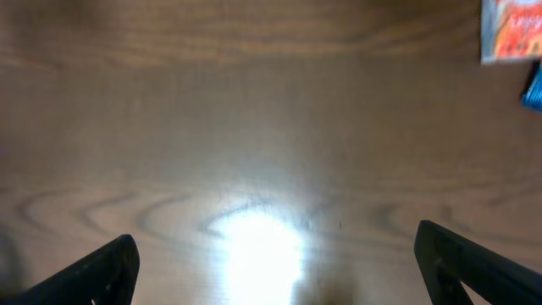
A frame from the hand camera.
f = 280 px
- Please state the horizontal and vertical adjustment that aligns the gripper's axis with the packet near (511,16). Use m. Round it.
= 0.24 right; 0.08 up
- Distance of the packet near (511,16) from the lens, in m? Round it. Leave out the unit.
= 0.28
